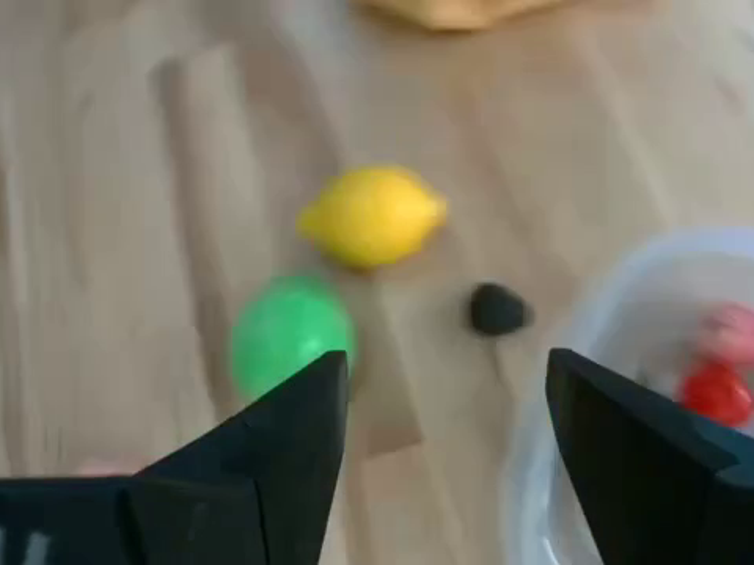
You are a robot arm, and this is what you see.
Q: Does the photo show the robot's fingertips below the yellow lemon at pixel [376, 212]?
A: Yes
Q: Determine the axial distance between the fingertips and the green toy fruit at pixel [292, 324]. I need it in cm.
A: 7.9 cm
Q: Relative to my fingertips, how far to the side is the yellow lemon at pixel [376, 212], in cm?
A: 2.2 cm to the left
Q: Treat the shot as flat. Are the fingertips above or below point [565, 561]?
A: Above
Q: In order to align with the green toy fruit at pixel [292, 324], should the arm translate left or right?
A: Left
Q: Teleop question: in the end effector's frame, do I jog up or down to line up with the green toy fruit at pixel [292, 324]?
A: Down
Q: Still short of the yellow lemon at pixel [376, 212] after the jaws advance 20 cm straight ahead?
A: No
